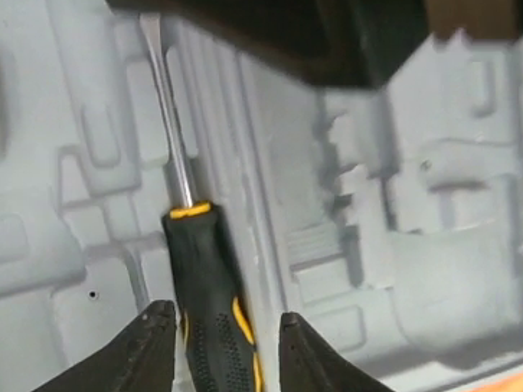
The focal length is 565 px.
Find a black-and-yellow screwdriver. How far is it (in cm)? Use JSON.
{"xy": [212, 335], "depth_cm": 19.7}
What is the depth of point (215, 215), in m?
0.195
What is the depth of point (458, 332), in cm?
24.3
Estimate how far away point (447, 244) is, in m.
0.232
